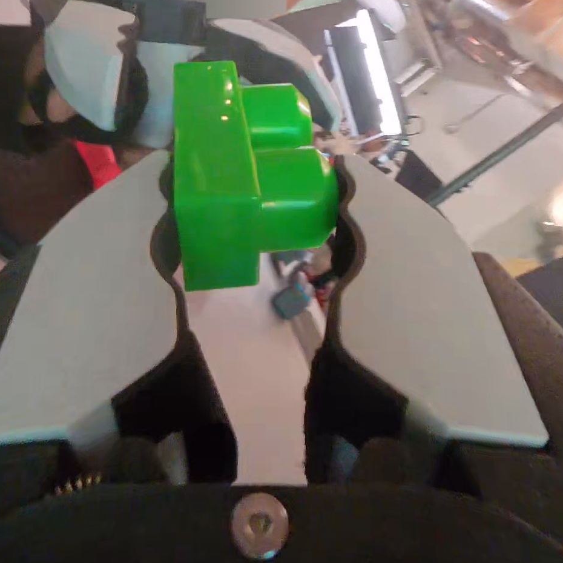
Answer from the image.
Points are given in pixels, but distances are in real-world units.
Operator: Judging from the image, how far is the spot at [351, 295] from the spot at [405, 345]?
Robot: 12 millimeters
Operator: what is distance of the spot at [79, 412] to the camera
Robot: 67 millimeters
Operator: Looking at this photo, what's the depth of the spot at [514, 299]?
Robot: 87 millimeters
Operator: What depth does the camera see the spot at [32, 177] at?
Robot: 401 millimeters
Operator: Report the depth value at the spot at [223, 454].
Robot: 425 millimeters
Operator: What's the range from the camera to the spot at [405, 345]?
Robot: 78 millimeters
